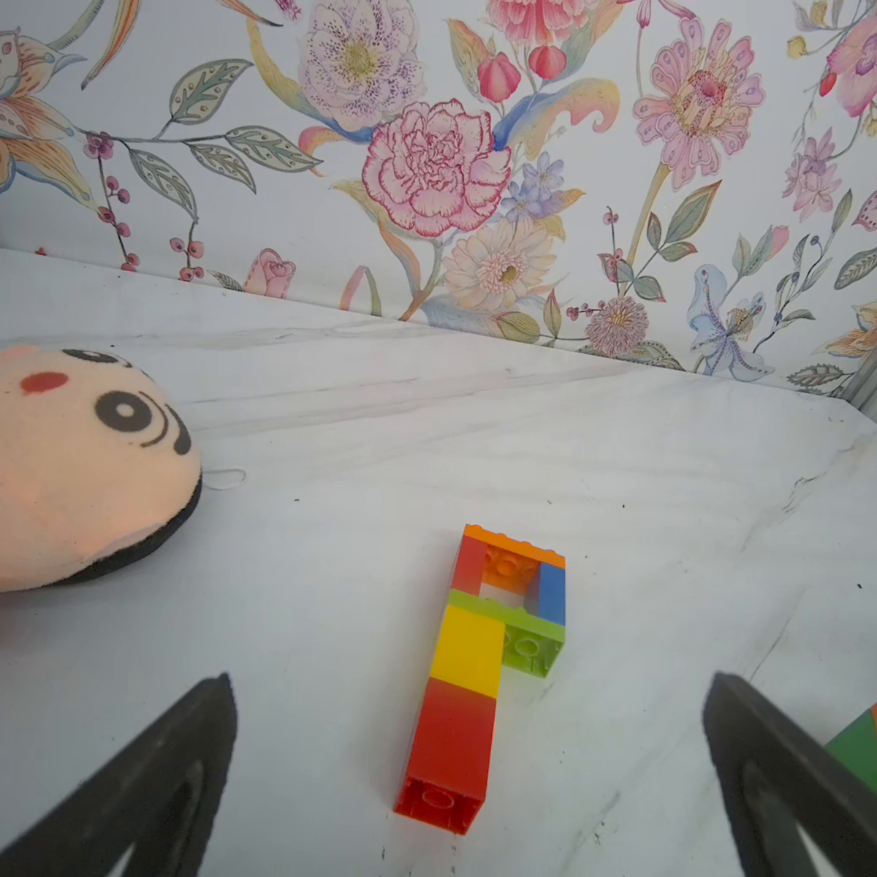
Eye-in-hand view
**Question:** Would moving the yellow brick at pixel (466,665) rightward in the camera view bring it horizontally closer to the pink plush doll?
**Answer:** no

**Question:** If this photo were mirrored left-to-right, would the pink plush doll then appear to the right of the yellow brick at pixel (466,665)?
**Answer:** yes

